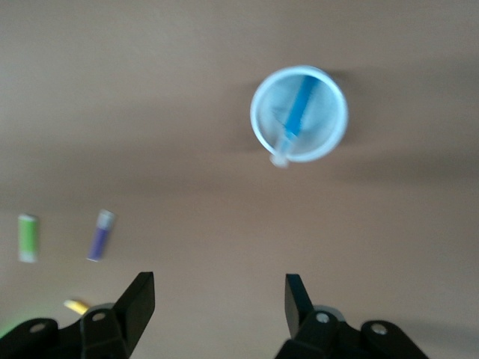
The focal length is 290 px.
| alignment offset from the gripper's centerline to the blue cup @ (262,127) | 3 cm to the right, 10 cm up. |
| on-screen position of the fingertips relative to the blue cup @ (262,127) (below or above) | Below. |
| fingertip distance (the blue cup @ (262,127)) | 19 cm. |
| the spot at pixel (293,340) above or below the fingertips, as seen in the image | Below. |
